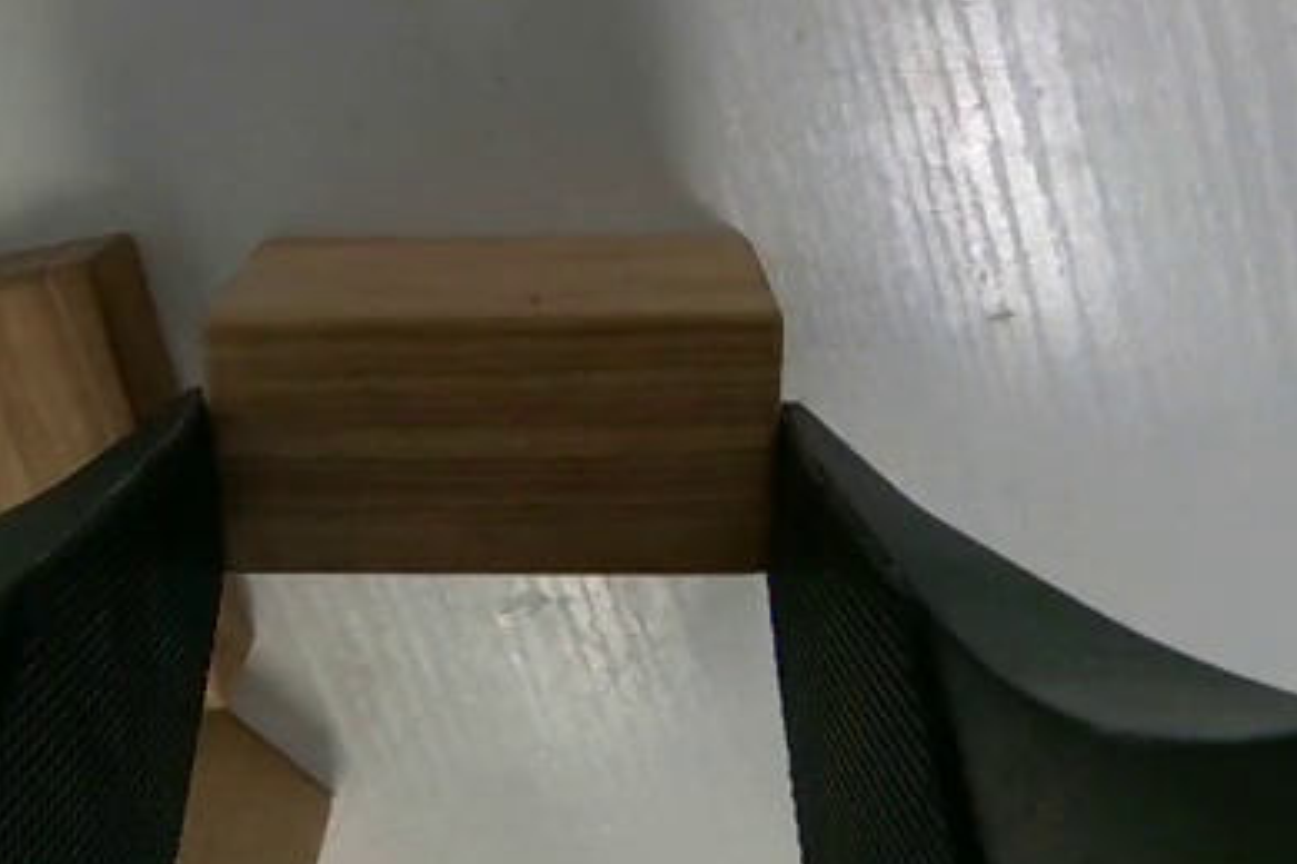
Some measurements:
distance from camera to the dull brown block near 551,405? Tell me briefly.
Answer:
Measured from the camera, the dull brown block near 551,405 is 13.3 centimetres away.
2 centimetres: is the dull brown block near 551,405 wider than that? Write 1 for yes and 0 for no.
Answer:
1
In the real world, how long is the dull brown block near 551,405? Tell me briefly.
Answer:
The longest measurement of the dull brown block near 551,405 is around 5.8 centimetres.
